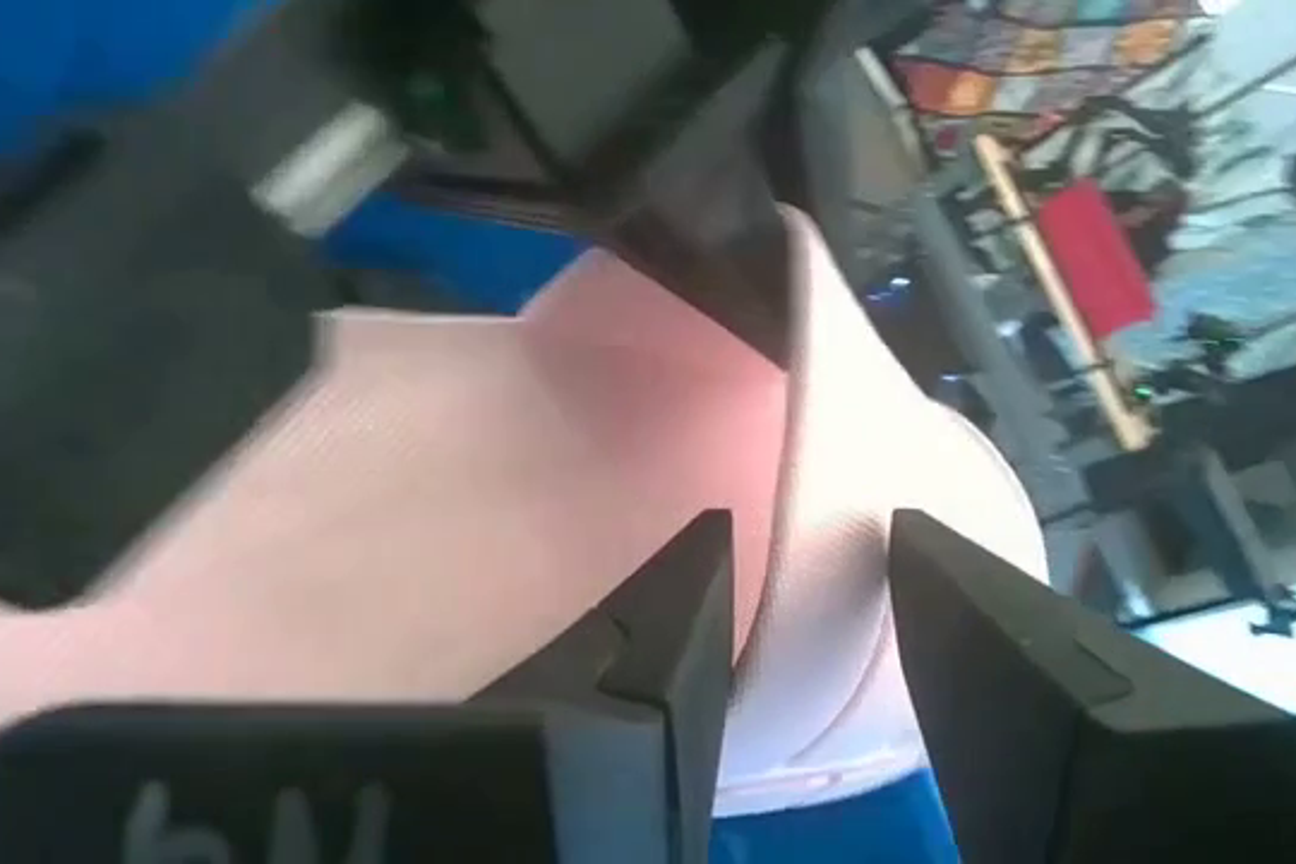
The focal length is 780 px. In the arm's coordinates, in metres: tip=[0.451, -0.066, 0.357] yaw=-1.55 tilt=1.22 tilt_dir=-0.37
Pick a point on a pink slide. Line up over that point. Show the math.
Pink slide: at (490, 457)
Spot straight below the gripper: (799, 562)
Error right in the picture: about -0.012 m
Error up in the picture: about 0.054 m
Picture right, in the arm's axes = (cos(yaw), sin(yaw)) = (cos(-1.55), sin(-1.55)) = (0.021, -1.000)
Picture up, in the arm's axes = (-sin(yaw), cos(yaw)) = (1.000, 0.021)
Move = error right * picture right + error up * picture up = -0.012 * (0.021, -1.000) + 0.054 * (1.000, 0.021) = (0.054, 0.013) m
New position = tip + move = (0.451, -0.066) + (0.054, 0.013) = (0.505, -0.053) m
Distance to move = sqrt(0.054^2 + 0.013^2) = 0.056 m
Lined up to begin with (within 0.02 m)? 0.056 >= 0.02, so no
